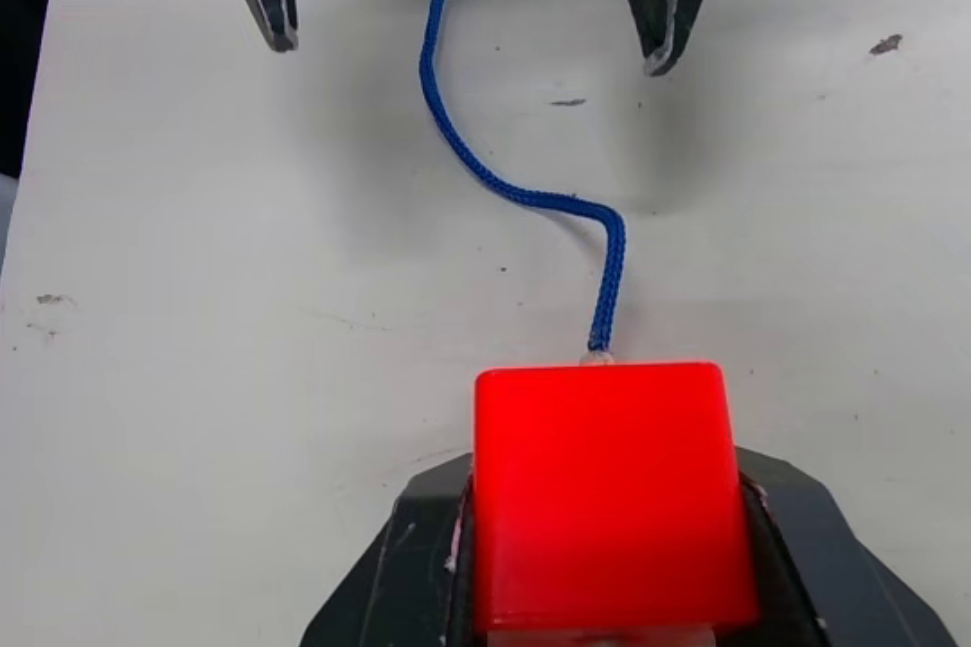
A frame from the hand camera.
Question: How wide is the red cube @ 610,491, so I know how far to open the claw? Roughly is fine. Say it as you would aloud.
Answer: three centimetres

